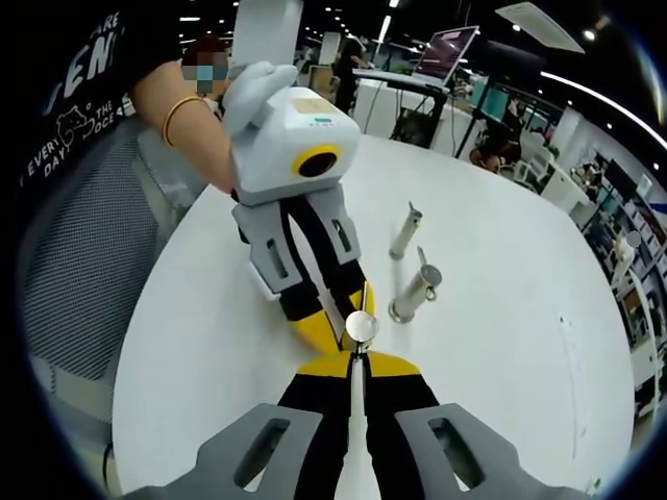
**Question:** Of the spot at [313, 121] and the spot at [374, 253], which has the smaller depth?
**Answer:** the spot at [313, 121]

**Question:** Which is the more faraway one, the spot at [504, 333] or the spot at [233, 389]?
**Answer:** the spot at [504, 333]

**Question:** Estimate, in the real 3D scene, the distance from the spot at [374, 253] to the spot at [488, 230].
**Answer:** 22.9 centimetres

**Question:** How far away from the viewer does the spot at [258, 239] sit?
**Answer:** 13.1 centimetres

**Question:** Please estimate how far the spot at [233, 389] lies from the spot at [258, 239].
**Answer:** 12.1 centimetres

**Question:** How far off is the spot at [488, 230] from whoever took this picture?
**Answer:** 32.4 centimetres

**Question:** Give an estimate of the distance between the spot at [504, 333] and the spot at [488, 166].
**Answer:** 218.2 centimetres

